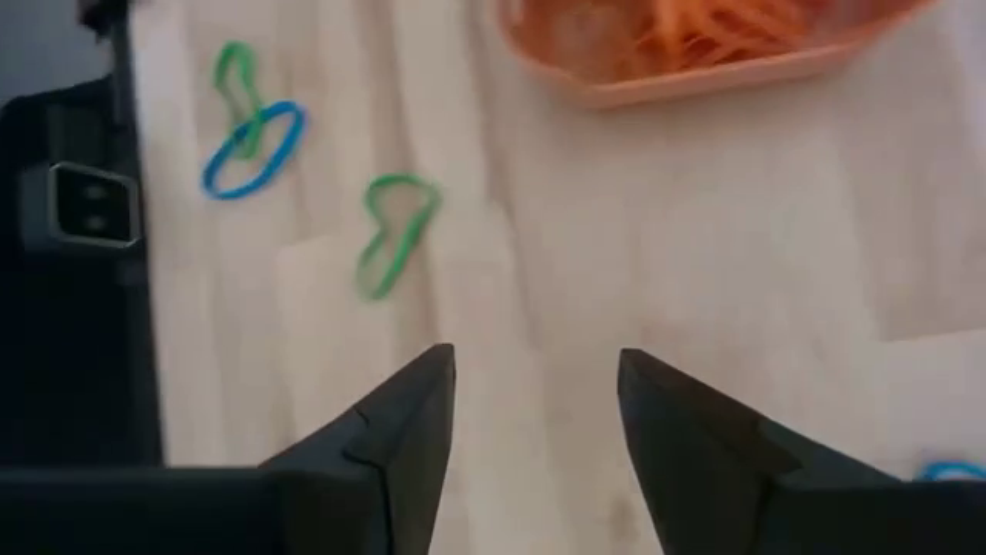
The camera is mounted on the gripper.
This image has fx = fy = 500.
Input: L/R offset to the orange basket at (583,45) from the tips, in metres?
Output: right 0.031
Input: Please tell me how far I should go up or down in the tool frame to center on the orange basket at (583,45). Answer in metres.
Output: up 0.077
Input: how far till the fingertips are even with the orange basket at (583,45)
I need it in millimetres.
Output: 164
